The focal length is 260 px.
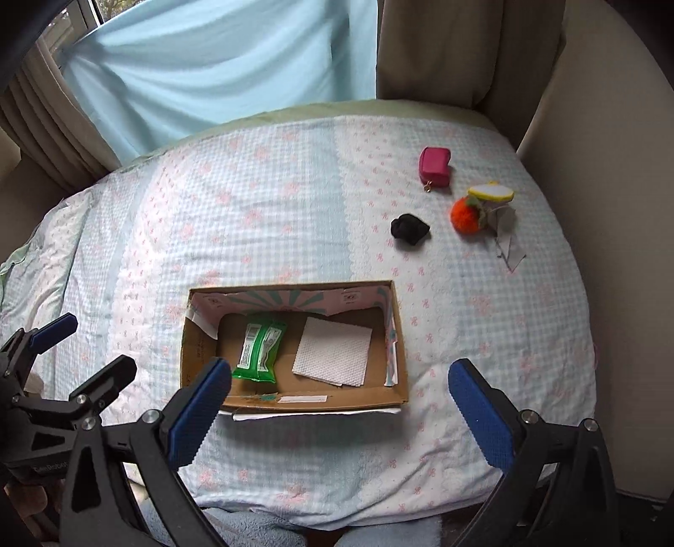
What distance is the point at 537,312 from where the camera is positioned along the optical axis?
0.40 m

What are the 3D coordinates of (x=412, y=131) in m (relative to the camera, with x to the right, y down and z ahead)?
(0.203, -0.427, 0.590)

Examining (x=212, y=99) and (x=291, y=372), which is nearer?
(x=291, y=372)

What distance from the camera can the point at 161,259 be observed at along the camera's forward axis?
510 millimetres

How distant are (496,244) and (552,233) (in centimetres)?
19.3

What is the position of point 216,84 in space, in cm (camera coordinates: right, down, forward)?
(-47.4, -79.7, 69.0)

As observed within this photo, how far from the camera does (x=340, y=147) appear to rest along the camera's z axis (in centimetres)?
58.0

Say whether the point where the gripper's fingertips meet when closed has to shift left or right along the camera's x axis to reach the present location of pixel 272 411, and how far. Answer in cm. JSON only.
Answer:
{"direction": "left", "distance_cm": 8.6}

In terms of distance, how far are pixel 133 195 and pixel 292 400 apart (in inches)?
31.94

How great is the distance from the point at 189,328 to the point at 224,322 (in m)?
0.09

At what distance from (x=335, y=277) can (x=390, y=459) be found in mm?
333

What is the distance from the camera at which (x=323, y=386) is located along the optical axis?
15.82 inches

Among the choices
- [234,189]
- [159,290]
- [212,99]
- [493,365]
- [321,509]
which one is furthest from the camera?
[212,99]

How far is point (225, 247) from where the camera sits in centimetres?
50.6

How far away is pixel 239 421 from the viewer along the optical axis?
0.38 meters

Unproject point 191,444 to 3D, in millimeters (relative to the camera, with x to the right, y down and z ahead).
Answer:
(-52, 56, 69)

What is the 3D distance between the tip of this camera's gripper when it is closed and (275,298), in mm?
283

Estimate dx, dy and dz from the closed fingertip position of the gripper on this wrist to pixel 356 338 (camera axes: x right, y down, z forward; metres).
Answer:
(0.030, 0.048, 0.291)

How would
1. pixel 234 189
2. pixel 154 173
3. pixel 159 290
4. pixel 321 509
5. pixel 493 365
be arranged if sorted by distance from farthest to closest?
pixel 154 173 → pixel 234 189 → pixel 159 290 → pixel 493 365 → pixel 321 509

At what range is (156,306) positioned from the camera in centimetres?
47.0

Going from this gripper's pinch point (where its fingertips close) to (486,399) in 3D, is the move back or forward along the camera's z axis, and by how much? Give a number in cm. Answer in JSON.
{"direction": "back", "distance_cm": 5.2}

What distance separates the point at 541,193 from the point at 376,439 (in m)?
0.71

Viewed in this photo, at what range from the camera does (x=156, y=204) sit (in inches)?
22.77

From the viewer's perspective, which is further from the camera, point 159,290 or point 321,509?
point 159,290

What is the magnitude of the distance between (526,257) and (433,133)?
41.1 centimetres

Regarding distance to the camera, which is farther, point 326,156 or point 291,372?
point 326,156

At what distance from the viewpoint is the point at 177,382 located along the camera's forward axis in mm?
409
